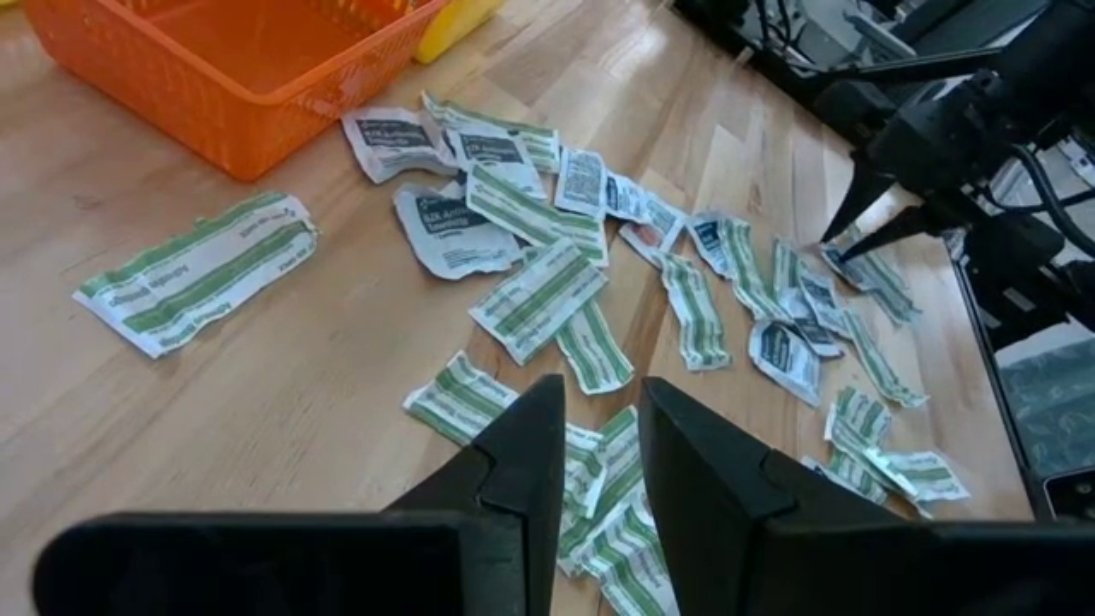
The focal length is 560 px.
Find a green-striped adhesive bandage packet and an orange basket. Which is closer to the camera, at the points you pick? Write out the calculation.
Green-striped adhesive bandage packet: pixel (192, 276), depth ≈ 20.2 cm
Orange basket: pixel (313, 43), depth ≈ 30.0 cm
Depths: 20.2 < 30.0
Closer to the camera: green-striped adhesive bandage packet
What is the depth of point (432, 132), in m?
0.308
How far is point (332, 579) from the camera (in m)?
0.035
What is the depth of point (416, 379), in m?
0.223
